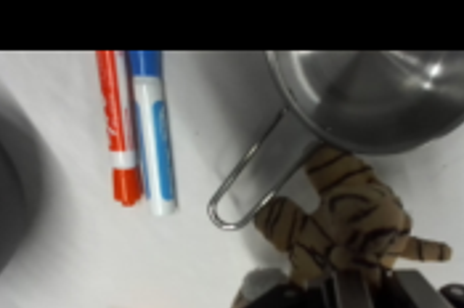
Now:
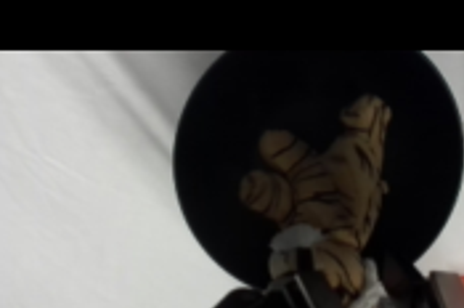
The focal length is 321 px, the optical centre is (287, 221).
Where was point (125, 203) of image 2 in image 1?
out of view
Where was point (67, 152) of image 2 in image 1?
out of view
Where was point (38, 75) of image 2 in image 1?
out of view
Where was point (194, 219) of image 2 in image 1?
out of view
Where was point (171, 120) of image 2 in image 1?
out of view
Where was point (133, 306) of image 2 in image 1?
out of view
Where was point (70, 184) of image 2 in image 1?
out of view
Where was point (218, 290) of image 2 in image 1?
out of view
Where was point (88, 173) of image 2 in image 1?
out of view
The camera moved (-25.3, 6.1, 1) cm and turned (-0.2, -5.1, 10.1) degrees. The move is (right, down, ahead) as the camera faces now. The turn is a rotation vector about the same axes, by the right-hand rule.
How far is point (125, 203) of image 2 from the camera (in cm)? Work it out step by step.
Same point in image 1: out of view, so can't triangulate
Depth by eye ≈ 26.6 cm
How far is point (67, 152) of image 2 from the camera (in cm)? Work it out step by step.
Same point in image 1: out of view, so can't triangulate
Depth by eye ≈ 25.2 cm
